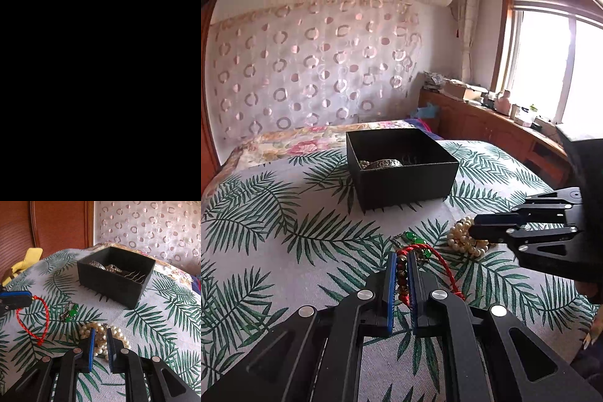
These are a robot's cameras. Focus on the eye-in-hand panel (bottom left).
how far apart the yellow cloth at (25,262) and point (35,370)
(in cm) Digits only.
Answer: 63.5
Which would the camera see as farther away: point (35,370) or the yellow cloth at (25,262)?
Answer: yellow cloth at (25,262)
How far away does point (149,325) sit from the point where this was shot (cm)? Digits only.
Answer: 14.9
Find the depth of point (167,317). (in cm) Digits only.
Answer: 16.0
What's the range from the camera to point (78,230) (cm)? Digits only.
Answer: 97.8
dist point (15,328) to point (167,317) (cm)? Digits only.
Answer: 28.8
